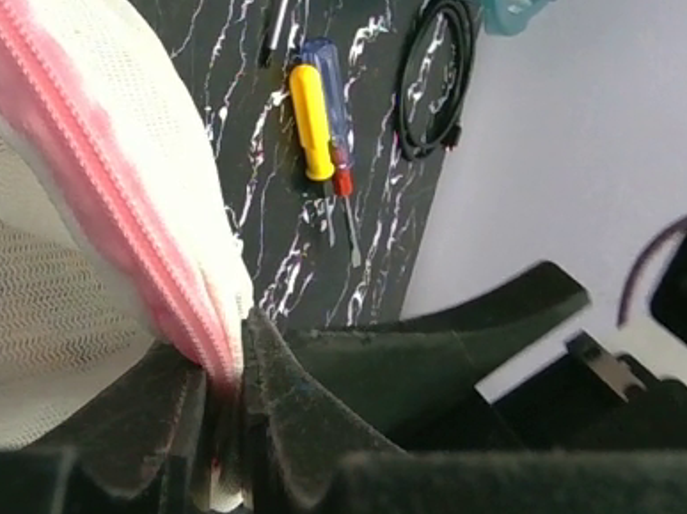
Of the spot at (306, 325) and the spot at (331, 77), which is a longer way from the camera?
the spot at (306, 325)
How far would I have to move to get from the spot at (664, 399) to the spot at (306, 325) in a straight line? I need it in cm. A rough figure will do.
approx. 36 cm
Does the spot at (268, 213) or the spot at (169, 366) sit farther from the camera?
the spot at (268, 213)
Depth reading at the spot at (126, 188)? I need it in cm. A rough figure will do.
approx. 9 cm
Give me the range from the camera to the spot at (664, 399). I need it in cm. A rough figure will do.
approx. 26 cm
Can you tell how far the spot at (405, 117) is from the camera? I need it in cm. A rough figure will do.
approx. 66 cm
